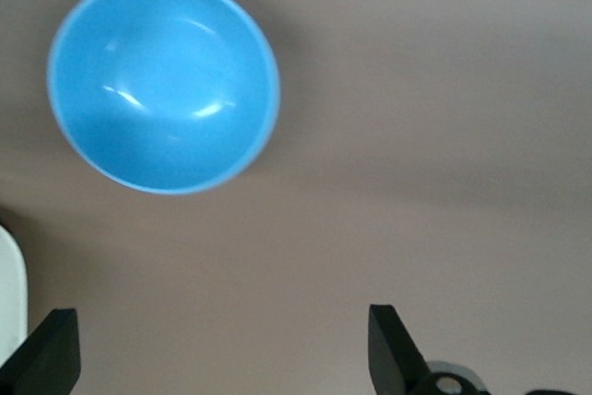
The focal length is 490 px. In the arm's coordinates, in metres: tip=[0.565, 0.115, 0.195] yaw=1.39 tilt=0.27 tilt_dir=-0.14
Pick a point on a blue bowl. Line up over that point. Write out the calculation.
Blue bowl: pixel (165, 71)
Spot straight below the gripper: (237, 134)
Gap right in the image ~ -0.048 m
Gap up in the image ~ 0.037 m
Image right, in the arm's axes = (cos(yaw), sin(yaw)) = (cos(1.39), sin(1.39)) = (0.180, 0.984)
Image up, in the arm's axes = (-sin(yaw), cos(yaw)) = (-0.984, 0.180)
Move = gap right * image right + gap up * image up = -0.048 * (0.180, 0.984) + 0.037 * (-0.984, 0.180) = (-0.045, -0.041) m
Goal = tip + move = (0.565, 0.115) + (-0.045, -0.041) = (0.520, 0.074) m
Distance to move = sqrt((-0.045)**2 + (-0.041)**2) = 0.061 m
Lined up already (within 0.02 m)? 0.061 >= 0.02, so no
